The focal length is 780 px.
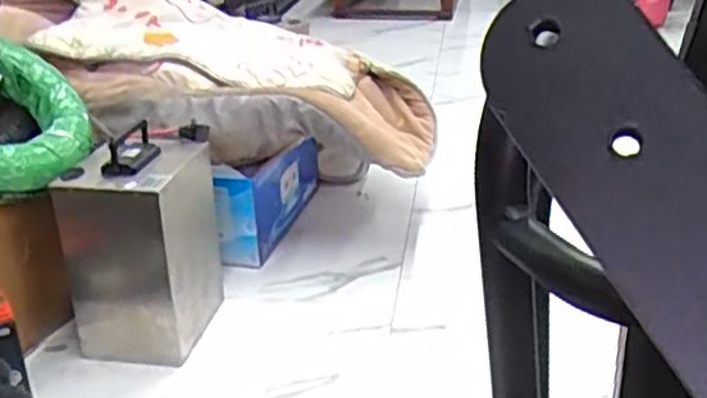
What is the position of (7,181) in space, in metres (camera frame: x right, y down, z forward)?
(-0.498, -0.026, 1.133)

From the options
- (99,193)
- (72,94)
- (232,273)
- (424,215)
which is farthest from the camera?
(424,215)

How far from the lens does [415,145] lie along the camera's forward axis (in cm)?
162.7

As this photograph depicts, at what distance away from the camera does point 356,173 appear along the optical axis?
1758 mm

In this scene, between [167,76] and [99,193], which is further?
[167,76]

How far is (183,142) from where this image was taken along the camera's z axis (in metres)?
1.31

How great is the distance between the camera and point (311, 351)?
137.6 cm

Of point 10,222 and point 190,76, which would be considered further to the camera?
point 190,76

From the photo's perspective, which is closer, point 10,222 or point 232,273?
point 10,222

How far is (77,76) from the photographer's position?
1524 mm

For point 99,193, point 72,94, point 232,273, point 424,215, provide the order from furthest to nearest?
point 424,215 > point 232,273 > point 72,94 > point 99,193

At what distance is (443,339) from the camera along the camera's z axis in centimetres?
137.0

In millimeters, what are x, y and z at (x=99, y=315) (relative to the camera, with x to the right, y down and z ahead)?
(-410, 188, 1268)

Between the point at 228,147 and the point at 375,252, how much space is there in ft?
1.32

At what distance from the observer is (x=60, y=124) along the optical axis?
125.2cm

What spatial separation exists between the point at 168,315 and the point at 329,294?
303 mm

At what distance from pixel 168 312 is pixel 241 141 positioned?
335 mm

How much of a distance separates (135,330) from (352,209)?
2.081ft

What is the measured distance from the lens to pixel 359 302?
141.6 cm

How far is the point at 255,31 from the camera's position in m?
1.64

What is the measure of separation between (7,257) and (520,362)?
1.09 metres

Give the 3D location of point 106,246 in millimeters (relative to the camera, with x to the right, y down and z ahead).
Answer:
(-387, 74, 1233)

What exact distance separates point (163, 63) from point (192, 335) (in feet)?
1.80
